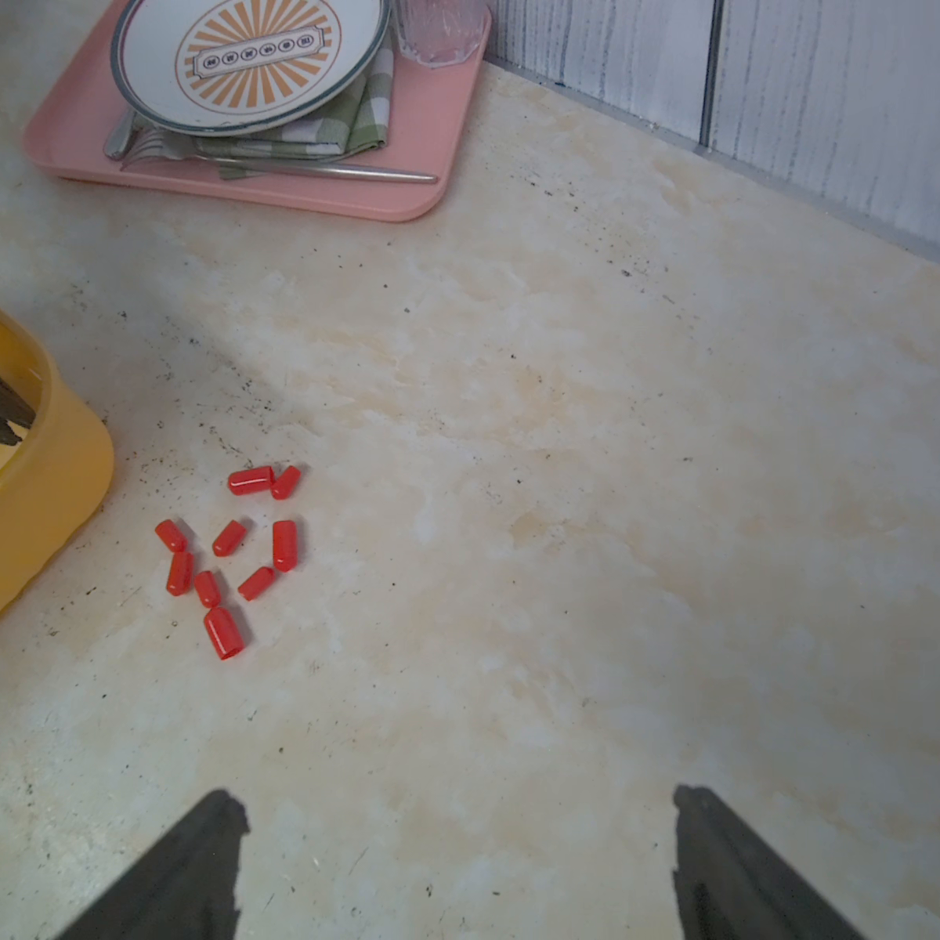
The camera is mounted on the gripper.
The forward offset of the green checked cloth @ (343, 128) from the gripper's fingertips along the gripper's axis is 35.3 cm.
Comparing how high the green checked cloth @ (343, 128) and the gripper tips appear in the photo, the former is higher.
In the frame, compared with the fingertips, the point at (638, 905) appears lower.
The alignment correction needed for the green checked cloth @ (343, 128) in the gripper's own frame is 8.3 cm to the left and 13.5 cm up.
